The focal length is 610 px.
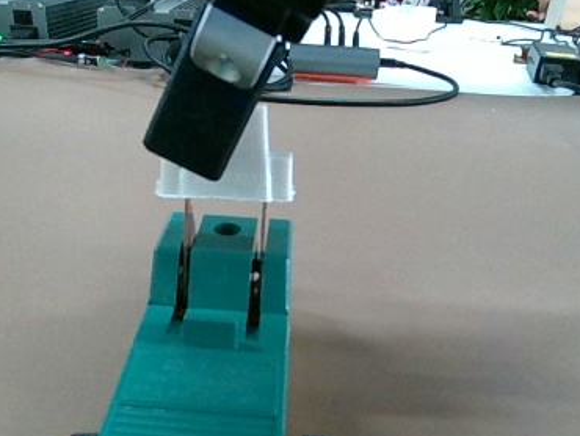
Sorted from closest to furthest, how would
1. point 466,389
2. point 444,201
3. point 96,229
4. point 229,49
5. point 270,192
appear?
1. point 229,49
2. point 270,192
3. point 466,389
4. point 96,229
5. point 444,201

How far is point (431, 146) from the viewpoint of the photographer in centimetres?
44.4

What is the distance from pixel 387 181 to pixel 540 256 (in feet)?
0.351

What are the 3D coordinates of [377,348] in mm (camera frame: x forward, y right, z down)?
(221, 31, 48)

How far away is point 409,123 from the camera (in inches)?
19.53

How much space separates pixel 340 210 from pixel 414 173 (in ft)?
0.266

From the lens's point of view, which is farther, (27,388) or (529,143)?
(529,143)

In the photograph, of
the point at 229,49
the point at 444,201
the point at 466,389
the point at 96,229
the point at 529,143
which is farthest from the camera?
the point at 529,143

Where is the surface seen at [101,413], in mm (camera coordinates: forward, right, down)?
(181, -59, 60)

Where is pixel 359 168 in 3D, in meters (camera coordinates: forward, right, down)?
(0.394, 0.044, -0.031)

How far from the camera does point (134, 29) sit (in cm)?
63.1

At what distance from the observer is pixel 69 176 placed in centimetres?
35.3

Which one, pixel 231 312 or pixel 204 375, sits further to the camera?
pixel 231 312

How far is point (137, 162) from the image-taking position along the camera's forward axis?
1.242 ft

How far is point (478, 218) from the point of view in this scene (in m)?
0.333

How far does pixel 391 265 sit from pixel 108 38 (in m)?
0.471

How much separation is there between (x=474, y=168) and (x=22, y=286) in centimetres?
28.9

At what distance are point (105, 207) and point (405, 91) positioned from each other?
0.360 m

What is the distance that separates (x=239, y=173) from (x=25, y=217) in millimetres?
175

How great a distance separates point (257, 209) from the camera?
1.031 ft

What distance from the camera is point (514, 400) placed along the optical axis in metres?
0.201

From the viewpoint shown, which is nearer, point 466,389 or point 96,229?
point 466,389

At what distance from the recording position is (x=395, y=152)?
42.8 centimetres
